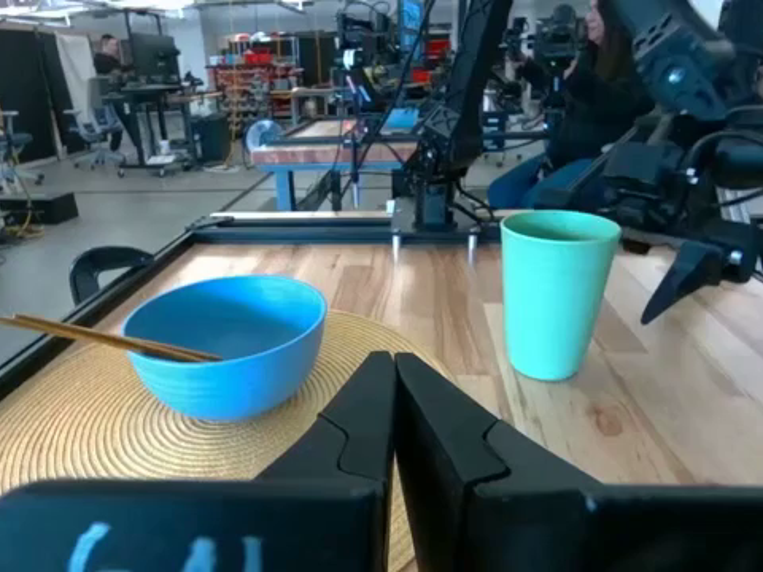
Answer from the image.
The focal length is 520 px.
Query: To move the blue bowl near [248, 318] closer to the middle of the picture, which way would it have to go, right or left?
Result: Right.
Query: In a 1x2 grid whose cells are indexed by increasing x, which cell contains the placemat near [83, 428], column 1 or column 0?
Result: Column 0.
Query: For someone standing in front of the camera and facing it, is the placemat near [83, 428] to their right or left?
Result: Right.
